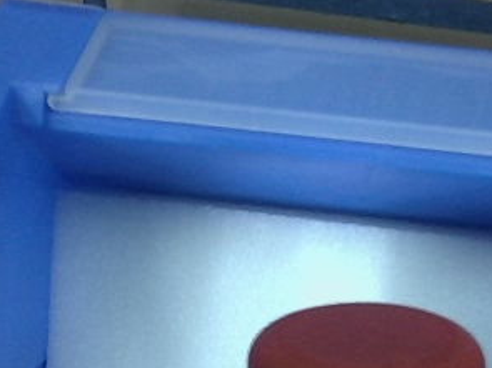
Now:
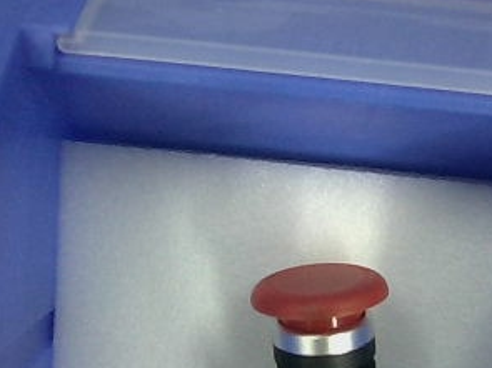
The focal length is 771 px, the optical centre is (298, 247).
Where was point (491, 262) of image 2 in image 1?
out of view
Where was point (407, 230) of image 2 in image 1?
[410, 286]
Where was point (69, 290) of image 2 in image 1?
[62, 343]
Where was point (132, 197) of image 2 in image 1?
[127, 249]
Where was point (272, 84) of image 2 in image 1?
[267, 143]
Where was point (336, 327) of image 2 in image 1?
moved
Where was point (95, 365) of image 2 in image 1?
out of view
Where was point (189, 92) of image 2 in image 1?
[183, 149]
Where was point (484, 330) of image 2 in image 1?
out of view
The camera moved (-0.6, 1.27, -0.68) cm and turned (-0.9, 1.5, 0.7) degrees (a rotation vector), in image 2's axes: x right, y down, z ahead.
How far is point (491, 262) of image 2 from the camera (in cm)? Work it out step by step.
Same point in image 1: out of view, so can't triangulate
Estimated depth: about 24.0 cm
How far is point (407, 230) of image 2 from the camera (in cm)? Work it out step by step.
Same point in image 1: (410, 286)
Lens distortion: small
Corrected for the turn = (410, 286) rotated by (0.9, -1.5, -0.7) degrees = (390, 273)
Parallax in y = 273 - 230 = 43 px
Pixels from centre = 273 - 247 = 26 px
Depth = (focal length * move down - pixels from centre * move ahead) / parallax = (771 * 1.27 - 26 * (-0.68)) / 43 = (979.17 - (-17.68)) / 43 = 996.85 / 43 = 23.2 cm
